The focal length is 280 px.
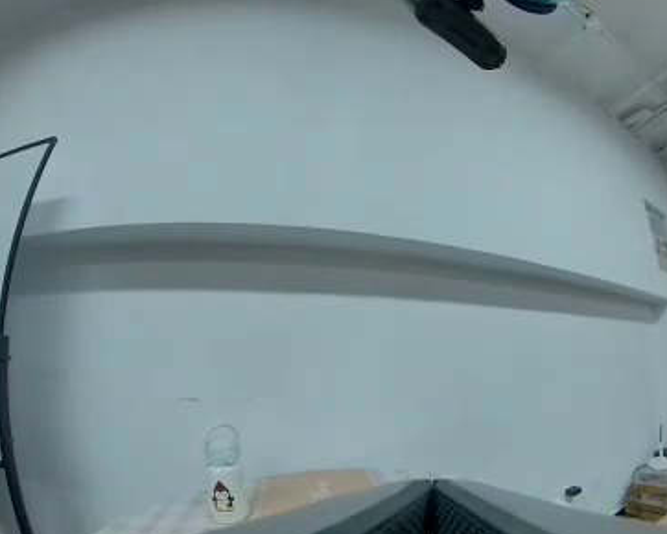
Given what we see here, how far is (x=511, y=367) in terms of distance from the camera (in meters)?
0.835

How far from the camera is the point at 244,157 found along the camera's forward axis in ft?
2.883

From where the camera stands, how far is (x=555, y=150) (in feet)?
3.501

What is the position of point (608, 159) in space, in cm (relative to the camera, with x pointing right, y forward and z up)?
(152.6, 115.1, 77.7)

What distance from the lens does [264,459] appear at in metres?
0.727

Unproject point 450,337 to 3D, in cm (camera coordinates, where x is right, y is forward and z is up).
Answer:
(39.1, 86.6, -23.4)

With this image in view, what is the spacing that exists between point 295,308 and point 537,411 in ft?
3.237

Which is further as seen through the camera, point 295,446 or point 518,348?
point 518,348

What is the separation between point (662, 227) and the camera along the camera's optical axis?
1.088m

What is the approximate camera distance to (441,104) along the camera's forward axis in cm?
104.5

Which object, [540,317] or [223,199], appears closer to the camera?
[223,199]

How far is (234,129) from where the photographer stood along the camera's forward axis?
0.914 m

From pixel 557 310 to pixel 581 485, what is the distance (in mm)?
863

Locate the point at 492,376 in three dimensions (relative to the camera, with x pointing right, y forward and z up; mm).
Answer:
(556, 821, -379)

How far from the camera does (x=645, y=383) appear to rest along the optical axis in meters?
0.816

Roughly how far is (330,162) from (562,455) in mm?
1445

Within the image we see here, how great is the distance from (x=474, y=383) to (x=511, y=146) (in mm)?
1000

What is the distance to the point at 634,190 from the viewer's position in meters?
1.114

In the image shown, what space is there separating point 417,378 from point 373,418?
0.640 feet

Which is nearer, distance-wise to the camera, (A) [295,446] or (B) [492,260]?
(A) [295,446]

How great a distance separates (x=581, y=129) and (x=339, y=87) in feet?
4.431
